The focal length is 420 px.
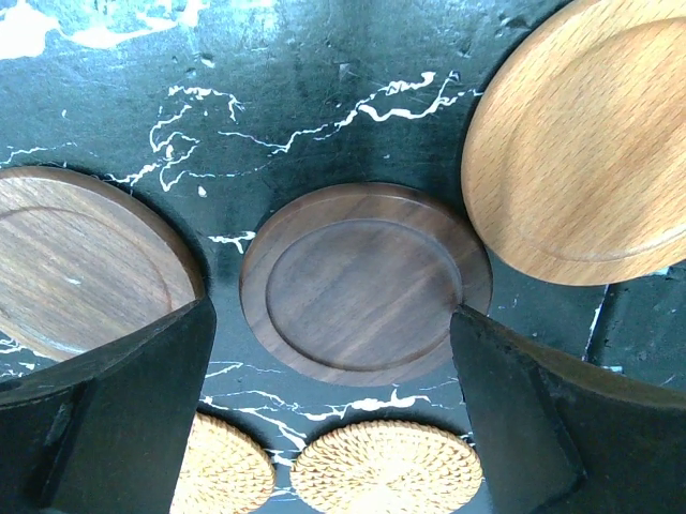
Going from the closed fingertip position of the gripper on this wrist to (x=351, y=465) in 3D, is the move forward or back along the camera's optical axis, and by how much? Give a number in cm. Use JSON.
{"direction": "forward", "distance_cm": 6.0}

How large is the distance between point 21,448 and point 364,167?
10.3cm

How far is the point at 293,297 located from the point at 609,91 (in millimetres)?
111

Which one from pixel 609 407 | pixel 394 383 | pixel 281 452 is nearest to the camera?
pixel 609 407

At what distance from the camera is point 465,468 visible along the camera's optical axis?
21.0cm

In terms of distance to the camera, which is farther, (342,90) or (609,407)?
(342,90)

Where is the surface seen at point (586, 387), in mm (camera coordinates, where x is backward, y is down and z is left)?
(-74, 23, -45)

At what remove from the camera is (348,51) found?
11.0cm

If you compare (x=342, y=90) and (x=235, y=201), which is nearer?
(x=342, y=90)

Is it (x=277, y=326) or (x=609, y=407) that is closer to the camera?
(x=609, y=407)

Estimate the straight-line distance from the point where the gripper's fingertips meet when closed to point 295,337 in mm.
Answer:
21

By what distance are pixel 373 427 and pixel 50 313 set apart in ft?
0.470

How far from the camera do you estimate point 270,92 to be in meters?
0.116

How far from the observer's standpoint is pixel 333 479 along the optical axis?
8.56 inches

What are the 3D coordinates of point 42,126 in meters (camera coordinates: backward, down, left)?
(-0.124, -0.040, 0.088)

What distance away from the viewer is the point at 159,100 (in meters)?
0.119

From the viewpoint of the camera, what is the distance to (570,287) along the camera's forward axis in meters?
0.149

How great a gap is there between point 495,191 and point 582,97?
0.032m

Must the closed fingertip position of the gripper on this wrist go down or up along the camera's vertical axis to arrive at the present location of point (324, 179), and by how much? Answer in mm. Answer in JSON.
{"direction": "up", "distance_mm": 44}

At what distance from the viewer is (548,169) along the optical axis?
121 millimetres

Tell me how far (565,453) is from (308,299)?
0.307 feet

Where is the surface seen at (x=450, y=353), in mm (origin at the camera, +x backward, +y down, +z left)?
(-162, 36, -45)

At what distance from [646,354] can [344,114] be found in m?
0.159

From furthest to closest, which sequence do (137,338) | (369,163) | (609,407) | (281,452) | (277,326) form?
1. (281,452)
2. (277,326)
3. (369,163)
4. (137,338)
5. (609,407)

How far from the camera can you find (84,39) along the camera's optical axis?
110 millimetres

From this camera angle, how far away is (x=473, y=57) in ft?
0.360

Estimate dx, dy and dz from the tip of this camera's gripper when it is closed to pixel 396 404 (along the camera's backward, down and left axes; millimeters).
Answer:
(-42, 47, -30)
